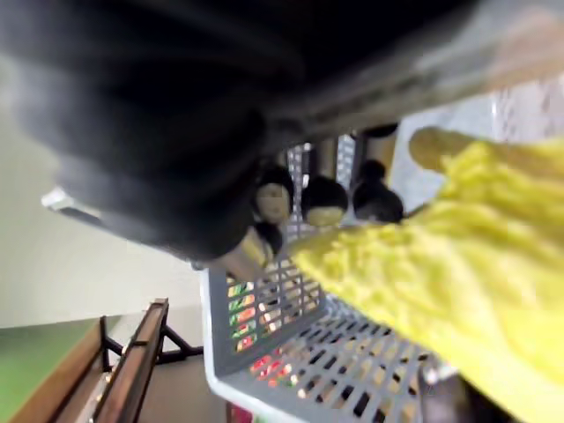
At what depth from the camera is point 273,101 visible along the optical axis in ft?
0.197

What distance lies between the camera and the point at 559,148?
2.54 inches

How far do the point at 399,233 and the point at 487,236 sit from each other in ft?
0.073

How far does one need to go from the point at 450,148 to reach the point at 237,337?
233 millimetres

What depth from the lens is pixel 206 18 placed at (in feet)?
0.136

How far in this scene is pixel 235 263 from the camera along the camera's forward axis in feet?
0.304

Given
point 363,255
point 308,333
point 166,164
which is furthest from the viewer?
point 308,333

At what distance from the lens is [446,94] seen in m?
0.061

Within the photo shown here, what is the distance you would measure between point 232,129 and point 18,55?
1.39 inches

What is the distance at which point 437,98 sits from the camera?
62 millimetres

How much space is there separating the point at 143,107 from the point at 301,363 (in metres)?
0.259

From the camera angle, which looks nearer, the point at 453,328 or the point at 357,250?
the point at 453,328

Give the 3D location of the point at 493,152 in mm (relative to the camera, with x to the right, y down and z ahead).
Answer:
(61, -20, 74)

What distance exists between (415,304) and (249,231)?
53 mm

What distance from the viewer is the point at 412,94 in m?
0.061

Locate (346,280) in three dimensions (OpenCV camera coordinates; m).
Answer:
(0.025, 0.020, 0.091)

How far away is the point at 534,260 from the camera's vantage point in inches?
2.13

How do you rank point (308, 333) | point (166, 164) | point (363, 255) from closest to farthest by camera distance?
point (166, 164), point (363, 255), point (308, 333)

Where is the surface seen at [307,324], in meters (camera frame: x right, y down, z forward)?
(0.038, 0.122, 0.314)

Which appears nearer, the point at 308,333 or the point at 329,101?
the point at 329,101

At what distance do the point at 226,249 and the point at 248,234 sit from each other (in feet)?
0.050

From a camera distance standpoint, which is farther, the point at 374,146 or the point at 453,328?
the point at 374,146

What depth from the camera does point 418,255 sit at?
75 millimetres
